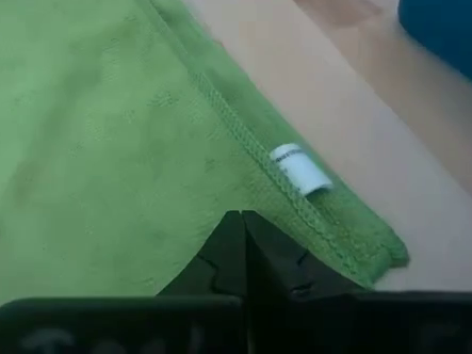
What's the white tag at pixel (309,179)'s width? No need to be exact. around 11 mm
What's the physical length of the white tag at pixel (309,179)? No need to be exact. around 22 mm
How far do you reckon the green towel at pixel (72,129) is from the white tag at pixel (309,179)? No need to be exact. around 101 mm
Depth reading at the white tag at pixel (309,179)? No need to be exact. around 118 mm
